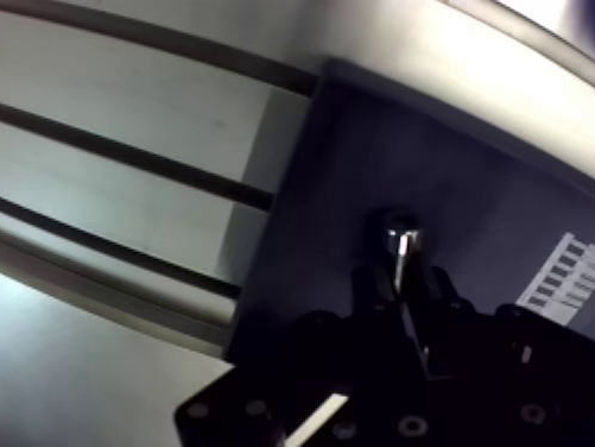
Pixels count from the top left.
The tray seen at 506,196 is how far from the camera? Measure in centimeters.
About 16.1 centimeters

Is the table seen at 113,143 at less than 9 centimeters from the camera? Return a boolean.
False

Checking: how far is the tray seen at 506,196 from the table seen at 113,143? Measure in centimeters.
About 15.8 centimeters

Which is farther away in this picture, point 320,101 or point 531,301?
Point 531,301

Estimate the camera's range to point 557,235. Measure in centimeters.
About 16.7 centimeters

Depth estimate for point 239,113, please. Measure in centimeters.
About 16.2 centimeters

